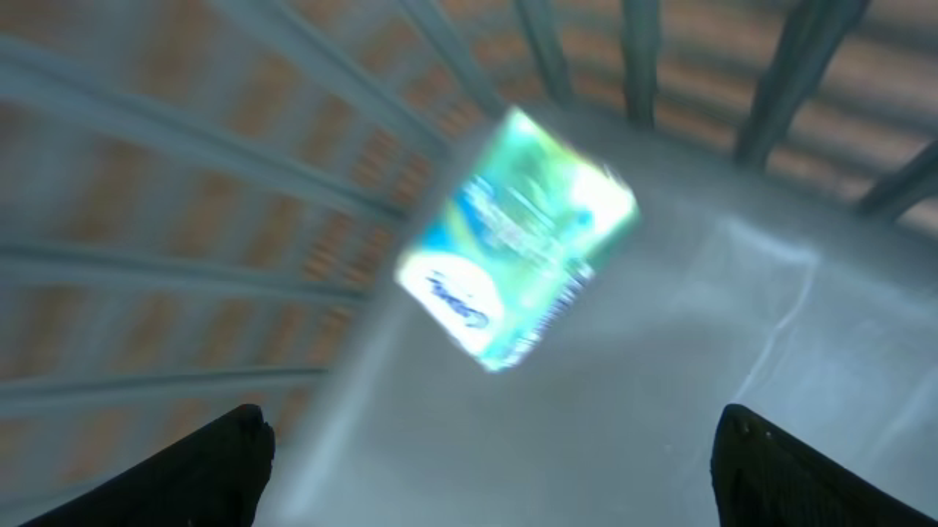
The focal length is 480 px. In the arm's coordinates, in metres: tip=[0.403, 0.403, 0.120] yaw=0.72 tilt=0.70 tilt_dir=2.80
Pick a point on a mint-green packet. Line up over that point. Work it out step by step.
Mint-green packet: pixel (500, 262)
Where the gripper would land: (560, 388)
Offset right in the image: about -0.015 m
Offset up in the image: about 0.045 m
Image right, in the arm's axes = (cos(yaw), sin(yaw)) = (cos(0.72), sin(0.72)) = (0.752, 0.659)
Image up, in the arm's axes = (-sin(yaw), cos(yaw)) = (-0.659, 0.752)
Move = offset right * image right + offset up * image up = -0.015 * (0.752, 0.659) + 0.045 * (-0.659, 0.752) = (-0.041, 0.024) m
New position = tip + move = (0.403, 0.403) + (-0.041, 0.024) = (0.362, 0.427) m
Length of the move = sqrt((-0.041)^2 + 0.024^2) = 0.048 m
Lined up before the move (within 0.02 m)? 0.048 >= 0.02, so no
